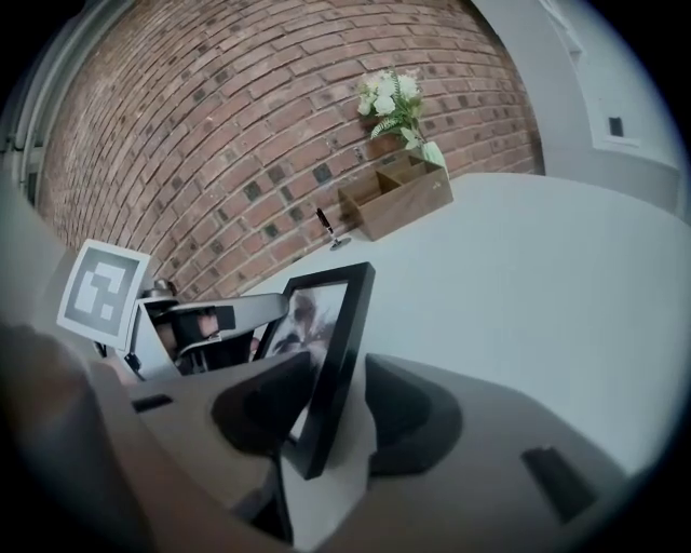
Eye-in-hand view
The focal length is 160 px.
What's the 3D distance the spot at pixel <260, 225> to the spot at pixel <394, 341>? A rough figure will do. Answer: 43 cm.
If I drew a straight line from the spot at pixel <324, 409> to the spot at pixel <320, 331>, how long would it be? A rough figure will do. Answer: 5 cm.
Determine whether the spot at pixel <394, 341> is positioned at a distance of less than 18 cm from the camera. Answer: Yes.
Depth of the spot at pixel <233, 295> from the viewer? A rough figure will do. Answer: 50 cm.
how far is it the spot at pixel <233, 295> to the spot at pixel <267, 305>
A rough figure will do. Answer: 46 cm.
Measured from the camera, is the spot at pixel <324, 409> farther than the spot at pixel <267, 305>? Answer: No.
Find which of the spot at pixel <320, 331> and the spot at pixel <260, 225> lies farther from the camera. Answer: The spot at pixel <260, 225>.
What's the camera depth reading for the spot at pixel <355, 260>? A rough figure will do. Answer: 28 cm.
